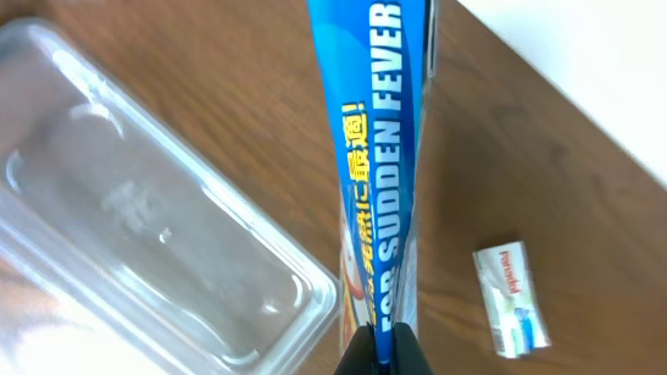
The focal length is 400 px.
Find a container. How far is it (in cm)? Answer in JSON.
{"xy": [131, 230], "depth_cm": 36.7}
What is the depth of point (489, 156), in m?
0.490
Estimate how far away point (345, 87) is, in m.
0.078
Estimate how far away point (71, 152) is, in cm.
36.5
